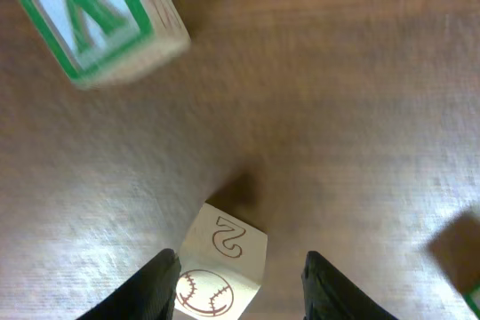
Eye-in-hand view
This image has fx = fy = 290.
Would the NumPy slice img[:, img.shape[1] // 2:] include the block @ x=112, y=38? no
To tow the block @ x=112, y=38 closer to the centre of the photo, which side of it should the rope be tied to, left or right? right
